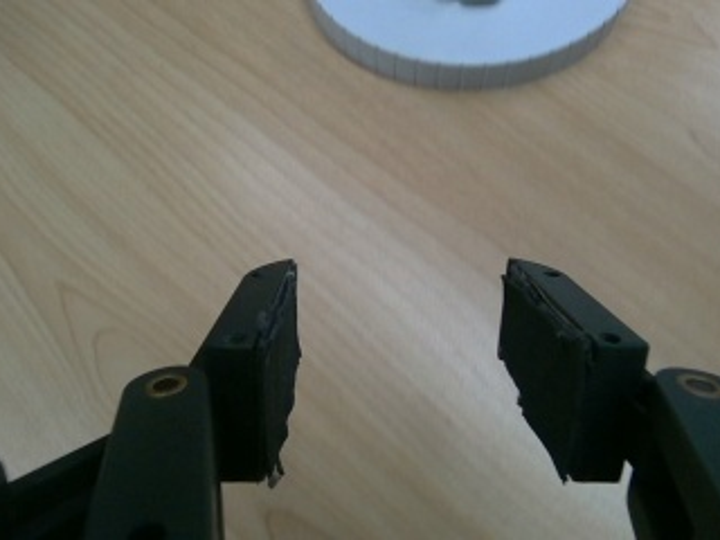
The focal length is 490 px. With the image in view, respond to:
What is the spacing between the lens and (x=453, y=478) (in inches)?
6.65

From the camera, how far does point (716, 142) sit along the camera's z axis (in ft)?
0.679

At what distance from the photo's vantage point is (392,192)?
21.1 cm

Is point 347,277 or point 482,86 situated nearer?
point 347,277

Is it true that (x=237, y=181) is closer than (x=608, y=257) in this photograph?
No

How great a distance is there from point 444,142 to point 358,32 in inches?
2.63

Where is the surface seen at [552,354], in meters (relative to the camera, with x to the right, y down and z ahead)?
(0.032, 0.014, 0.080)

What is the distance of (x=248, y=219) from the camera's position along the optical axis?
212 mm

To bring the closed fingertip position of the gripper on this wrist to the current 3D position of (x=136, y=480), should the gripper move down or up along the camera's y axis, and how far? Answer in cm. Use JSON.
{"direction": "down", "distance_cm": 1.6}

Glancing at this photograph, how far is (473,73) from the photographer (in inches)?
8.59

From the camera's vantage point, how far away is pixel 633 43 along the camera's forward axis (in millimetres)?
229

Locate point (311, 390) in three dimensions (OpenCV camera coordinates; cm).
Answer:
(-1.8, 4.5, 18.4)

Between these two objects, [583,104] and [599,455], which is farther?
[583,104]

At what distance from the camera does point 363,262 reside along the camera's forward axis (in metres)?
0.200

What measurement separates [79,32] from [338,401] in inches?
9.52

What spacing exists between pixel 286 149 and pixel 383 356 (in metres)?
0.104

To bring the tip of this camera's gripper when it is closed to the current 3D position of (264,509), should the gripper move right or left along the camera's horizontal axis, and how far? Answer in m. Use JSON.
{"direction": "left", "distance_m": 0.042}

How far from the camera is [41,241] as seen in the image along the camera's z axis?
21.7cm

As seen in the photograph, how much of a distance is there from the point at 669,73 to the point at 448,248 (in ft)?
0.442

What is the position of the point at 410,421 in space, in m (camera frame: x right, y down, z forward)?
(0.018, 0.055, 0.177)

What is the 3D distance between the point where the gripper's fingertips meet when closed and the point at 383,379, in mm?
78

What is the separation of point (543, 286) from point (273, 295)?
49 millimetres

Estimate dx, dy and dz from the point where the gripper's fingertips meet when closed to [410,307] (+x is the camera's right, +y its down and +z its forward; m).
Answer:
(0.011, 0.008, 0.080)

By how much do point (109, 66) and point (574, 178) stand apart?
0.235 metres

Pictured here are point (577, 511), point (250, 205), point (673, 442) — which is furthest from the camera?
point (250, 205)

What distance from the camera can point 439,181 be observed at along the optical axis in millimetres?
211

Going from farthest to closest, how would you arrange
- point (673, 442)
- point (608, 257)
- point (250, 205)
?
point (250, 205) → point (608, 257) → point (673, 442)
